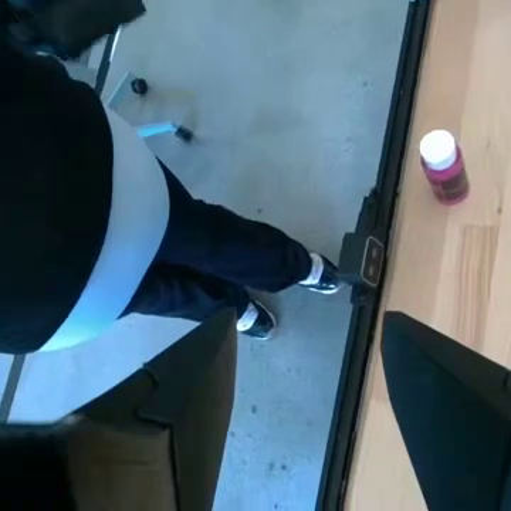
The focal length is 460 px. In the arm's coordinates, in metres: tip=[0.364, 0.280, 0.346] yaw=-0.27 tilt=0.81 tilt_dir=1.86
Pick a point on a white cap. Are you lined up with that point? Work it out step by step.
White cap: pixel (437, 142)
Going straight down, the gripper lands at: (475, 377)
Gap right in the picture ~ 0.002 m
Gap up in the picture ~ 0.180 m
Picture right, in the arm's axes = (cos(yaw), sin(yaw)) = (cos(-0.27), sin(-0.27)) = (0.964, -0.267)
Picture up, in the arm's axes = (-sin(yaw), cos(yaw)) = (0.267, 0.964)
Move = gap right * picture right + gap up * picture up = 0.002 * (0.964, -0.267) + 0.180 * (0.267, 0.964) = (0.050, 0.173) m
New position = tip + move = (0.364, 0.280) + (0.050, 0.173) = (0.414, 0.453) m
Distance to move = sqrt(0.050**2 + 0.173**2) = 0.180 m
Lined up (within 0.02 m)? 0.180 >= 0.02, so no
